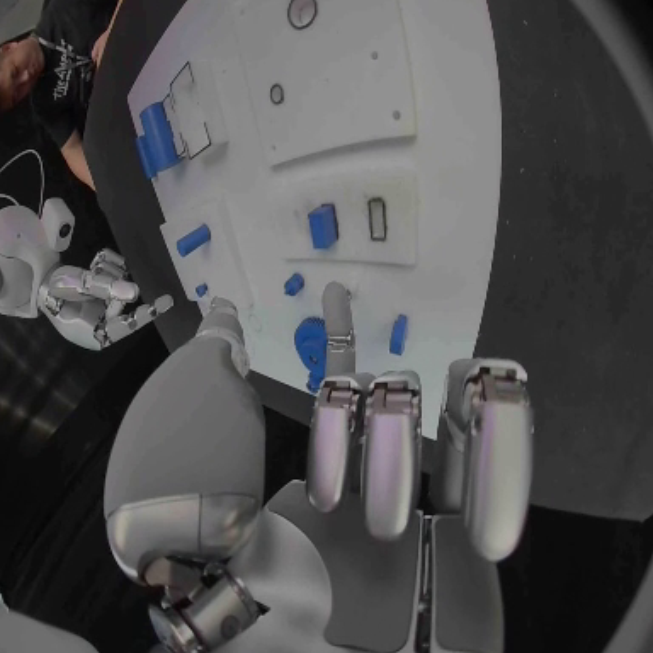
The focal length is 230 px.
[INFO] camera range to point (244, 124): 6 inches
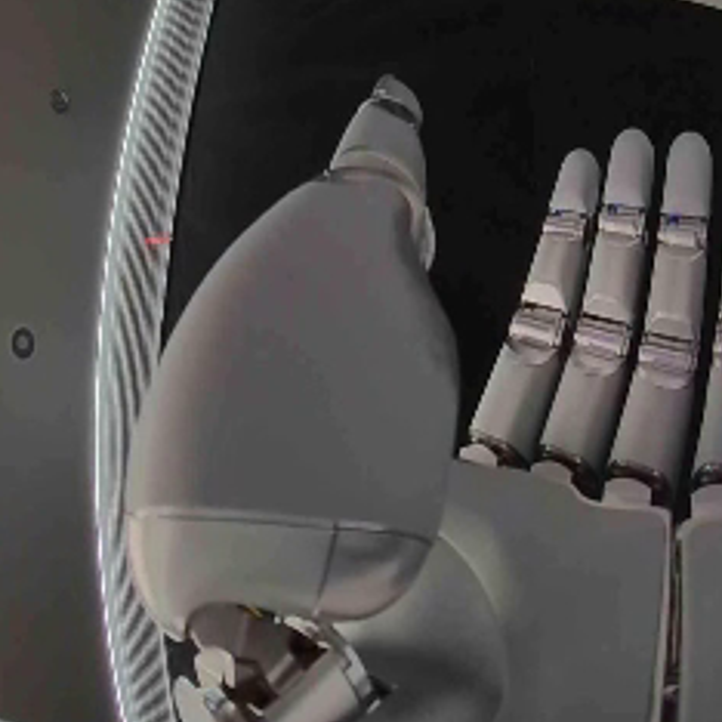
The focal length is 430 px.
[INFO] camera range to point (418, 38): 27 inches
